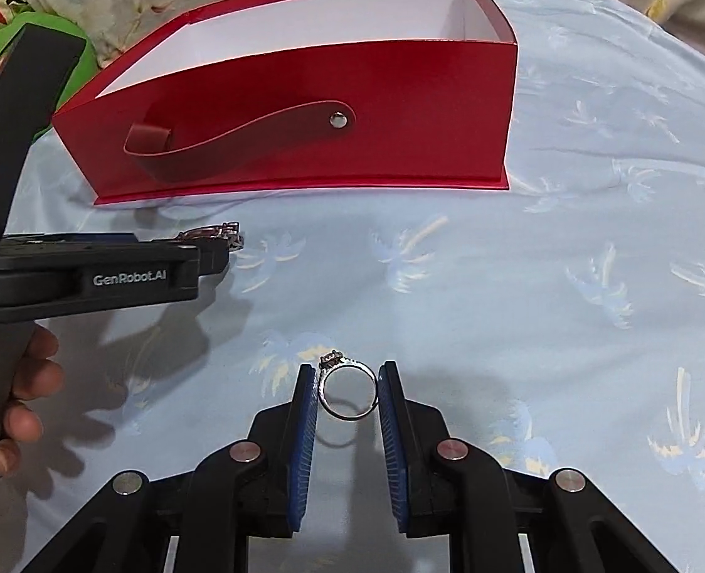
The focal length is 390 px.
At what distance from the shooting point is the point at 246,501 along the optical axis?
0.065m

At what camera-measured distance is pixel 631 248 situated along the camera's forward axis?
18.0 centimetres

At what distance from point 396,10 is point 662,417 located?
0.416 m

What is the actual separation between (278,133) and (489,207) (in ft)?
0.416

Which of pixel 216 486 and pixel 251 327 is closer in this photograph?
pixel 216 486

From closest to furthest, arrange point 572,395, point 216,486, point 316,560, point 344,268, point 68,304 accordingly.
point 216,486 < point 68,304 < point 316,560 < point 572,395 < point 344,268

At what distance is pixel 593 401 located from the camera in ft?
0.451

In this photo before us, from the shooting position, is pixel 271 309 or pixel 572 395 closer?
pixel 572 395

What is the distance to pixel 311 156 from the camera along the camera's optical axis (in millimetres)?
228

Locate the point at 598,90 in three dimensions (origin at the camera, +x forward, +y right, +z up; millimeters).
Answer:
(291, 243, 192)

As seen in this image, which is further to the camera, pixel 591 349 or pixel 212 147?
pixel 212 147

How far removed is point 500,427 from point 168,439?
0.144m

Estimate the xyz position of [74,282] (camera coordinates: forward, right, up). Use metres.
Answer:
(0.099, -0.086, 0.001)

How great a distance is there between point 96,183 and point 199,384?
221 mm

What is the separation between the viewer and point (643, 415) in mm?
128

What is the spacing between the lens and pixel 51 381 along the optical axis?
0.132 meters

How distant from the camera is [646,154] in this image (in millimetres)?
229

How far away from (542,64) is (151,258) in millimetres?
403

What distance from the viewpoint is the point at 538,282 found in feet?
0.580

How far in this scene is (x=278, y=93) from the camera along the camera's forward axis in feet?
0.631

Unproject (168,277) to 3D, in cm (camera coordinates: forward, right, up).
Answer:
(12.9, -6.6, 0.3)

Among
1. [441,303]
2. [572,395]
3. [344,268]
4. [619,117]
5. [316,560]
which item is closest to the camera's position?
[316,560]

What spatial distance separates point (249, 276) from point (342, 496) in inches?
4.83
